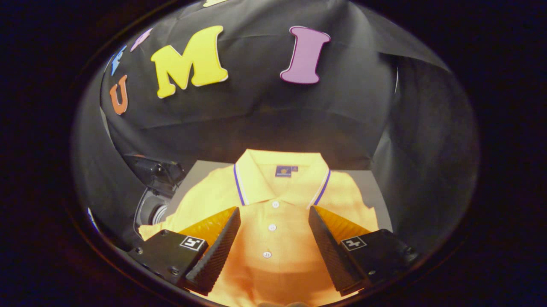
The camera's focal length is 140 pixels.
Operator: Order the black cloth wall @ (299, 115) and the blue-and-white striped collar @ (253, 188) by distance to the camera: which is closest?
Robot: The blue-and-white striped collar.
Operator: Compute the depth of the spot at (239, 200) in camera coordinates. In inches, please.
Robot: 6.7in.
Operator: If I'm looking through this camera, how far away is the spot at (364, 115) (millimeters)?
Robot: 429mm.
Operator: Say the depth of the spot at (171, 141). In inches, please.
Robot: 22.9in.
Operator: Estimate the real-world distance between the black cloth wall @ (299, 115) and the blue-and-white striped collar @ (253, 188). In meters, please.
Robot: 0.417m.
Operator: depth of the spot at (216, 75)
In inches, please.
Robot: 14.7in.
